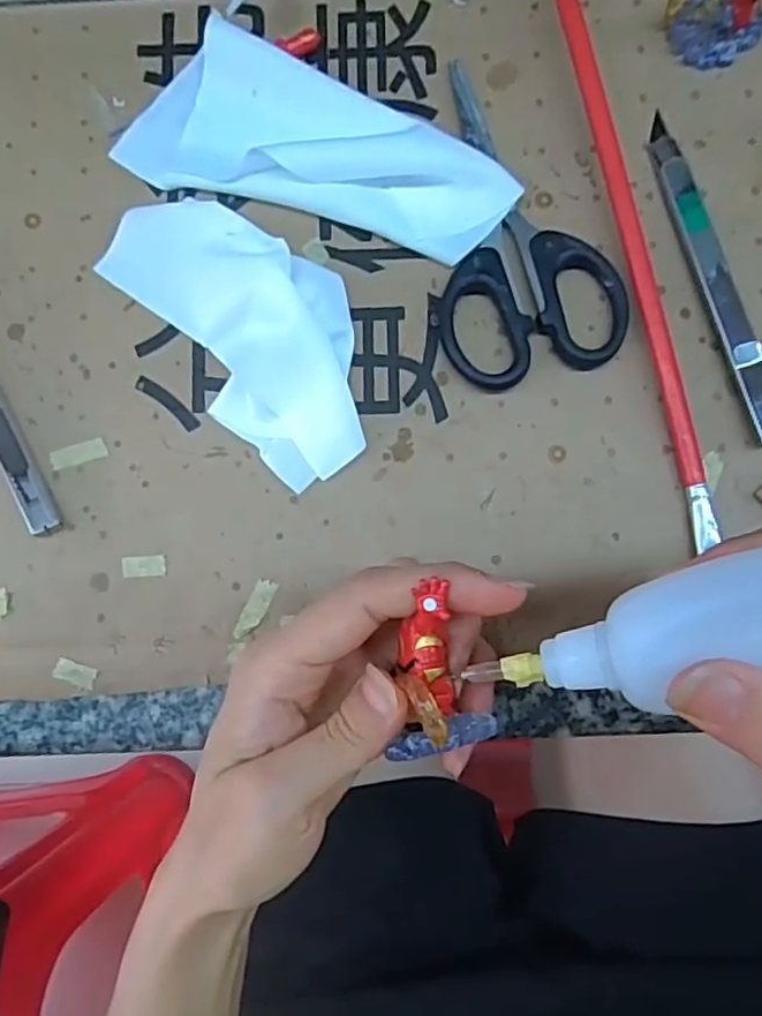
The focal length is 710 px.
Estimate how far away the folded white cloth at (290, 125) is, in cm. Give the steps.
Opposite edges: (165, 88), (476, 247)
True size ≈ 13.3 cm
Apparent size = sqrt((476 - 165)^2 + (247 - 88)^2) = 349 px
Depth = focal length * true size / apparent size = 710 * 13.3 / 349 = 27.1 cm
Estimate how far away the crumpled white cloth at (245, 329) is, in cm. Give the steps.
Opposite edges: (136, 208), (344, 468)
True size ≈ 12.1 cm
Apparent size = sqrt((344 - 136)^2 + (468 - 208)^2) = 333 px
Depth = focal length * true size / apparent size = 710 * 12.1 / 333 = 25.8 cm
